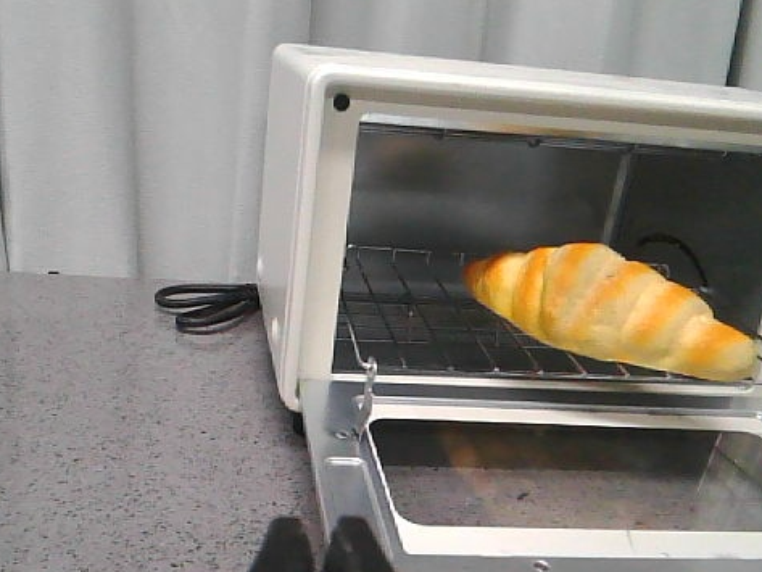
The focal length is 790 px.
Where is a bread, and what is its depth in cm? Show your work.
Location: (590, 302)
Opposite edges: (471, 263), (754, 348)
Size in the image = sqrt((754 - 471)^2 + (348 - 263)^2) = 295 px
Physical size ≈ 15.1 cm
Distance = focal length * physical size / size in the image = 790 * 15.1 / 295 = 40.4 cm
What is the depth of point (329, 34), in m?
0.664
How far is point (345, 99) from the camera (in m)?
0.375
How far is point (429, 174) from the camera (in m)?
0.600
